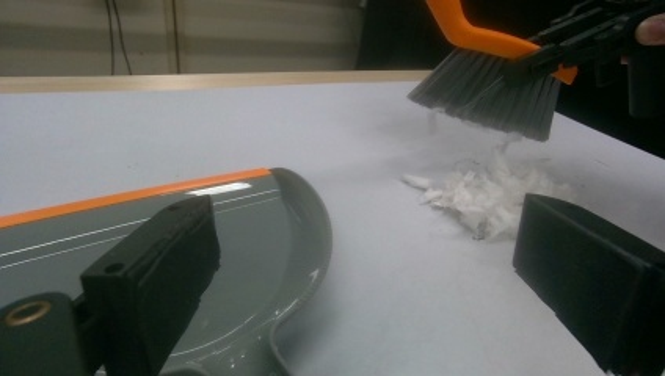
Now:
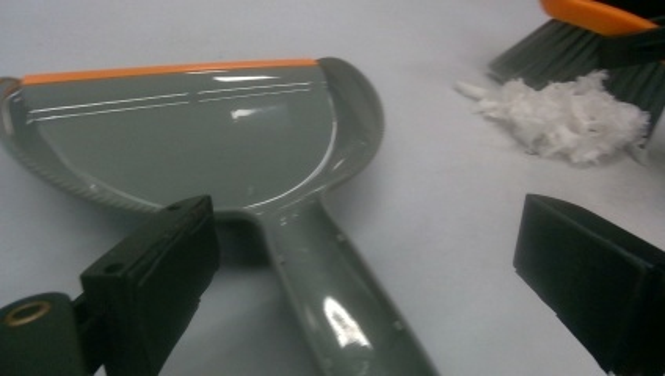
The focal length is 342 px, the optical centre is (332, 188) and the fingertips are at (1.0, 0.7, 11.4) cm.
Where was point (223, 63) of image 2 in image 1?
[182, 182]
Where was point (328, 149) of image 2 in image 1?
[283, 266]
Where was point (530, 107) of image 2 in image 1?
[470, 195]
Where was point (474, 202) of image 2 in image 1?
[429, 301]
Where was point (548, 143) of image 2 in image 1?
[492, 225]
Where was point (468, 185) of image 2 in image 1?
[421, 283]
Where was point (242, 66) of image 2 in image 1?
[201, 184]
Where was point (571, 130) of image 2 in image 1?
[509, 212]
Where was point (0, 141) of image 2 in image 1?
out of view
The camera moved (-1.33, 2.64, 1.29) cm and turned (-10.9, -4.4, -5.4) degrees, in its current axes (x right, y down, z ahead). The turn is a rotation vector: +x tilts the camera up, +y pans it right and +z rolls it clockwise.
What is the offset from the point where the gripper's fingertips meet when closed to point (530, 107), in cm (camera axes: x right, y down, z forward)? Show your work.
In image 1: (470, 195)
Lens distortion: small
With the camera's turn undone = (470, 195) rotated by (10.9, 4.4, 5.4) degrees = (505, 143)
Parallax in y = 143 - 107 = 36 px
Pixels from centre = 143 - 188 = -45 px
Depth = (focal length * move down - pixels from centre * move ahead) / parallax = (342 * 2.64 - (-45) * 1.29) / 36 = (902.88 - (-58.05)) / 36 = 960.93 / 36 = 26.7 cm
Right of the camera ~ 15.6 cm
Down from the camera ~ -6.4 cm
From the fingertips = (right, down, depth) - fingertips = (15.6, -6.4, 26.7) - (1.0, 0.7, 11.4) = (14.6, -7.1, 15.3) cm
Would the fingertips close on that exact spot? no
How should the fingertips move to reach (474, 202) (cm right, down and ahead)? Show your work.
In image 1: (429, 301)
Lens distortion: small
With the camera's turn undone = (429, 301) rotated by (10.9, 4.4, 5.4) degrees = (445, 244)
Parallax in y = 244 - 202 = 42 px
Pixels from centre = 244 - 188 = 56 px
Depth = (focal length * move down - pixels from centre * move ahead) / parallax = (342 * 2.64 - 56 * 1.29) / 42 = (902.88 - 72.24) / 42 = 830.64 / 42 = 19.8 cm
Right of the camera = (x - centre x) * depth / focal length = (474 - 332) * 19.8 / 342 = 8.2 cm
Down from the camera = (y - centre y) * depth / focal length = (202 - 188) * 19.8 / 342 = 0.8 cm
From the fingertips = (right, down, depth) - fingertips = (8.2, 0.8, 19.8) - (1.0, 0.7, 11.4) = (7.2, 0.1, 8.4) cm
Would the fingertips close on that exact spot? no
